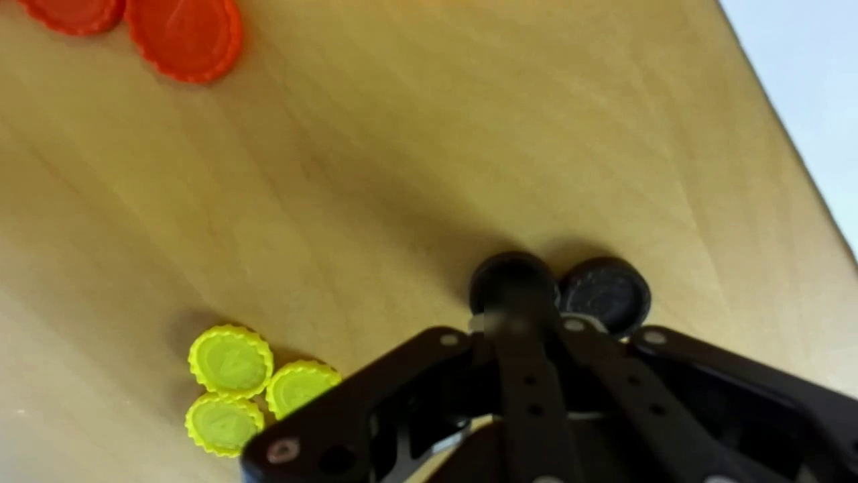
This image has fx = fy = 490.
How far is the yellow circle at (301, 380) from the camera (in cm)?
19.9
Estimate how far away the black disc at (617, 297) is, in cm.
16.7
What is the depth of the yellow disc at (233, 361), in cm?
17.9
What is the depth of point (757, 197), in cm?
15.7
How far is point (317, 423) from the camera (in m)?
0.092
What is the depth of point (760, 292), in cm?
17.0
